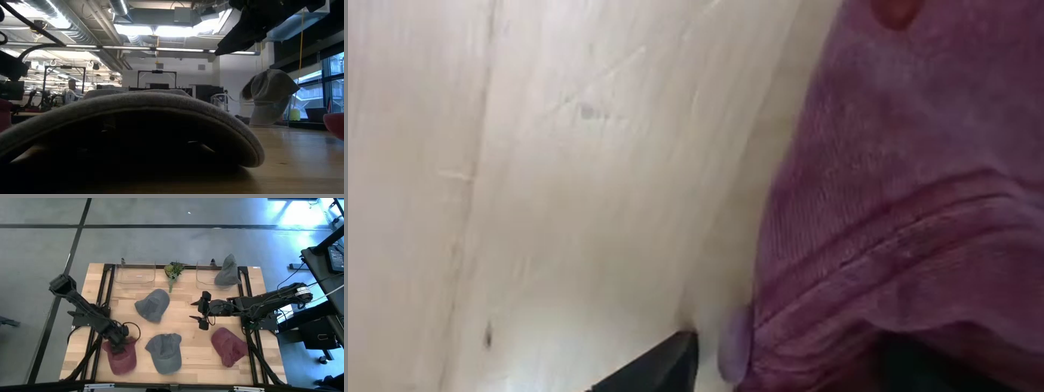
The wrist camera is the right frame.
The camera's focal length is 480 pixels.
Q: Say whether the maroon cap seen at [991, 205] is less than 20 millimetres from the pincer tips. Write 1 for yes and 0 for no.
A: 0
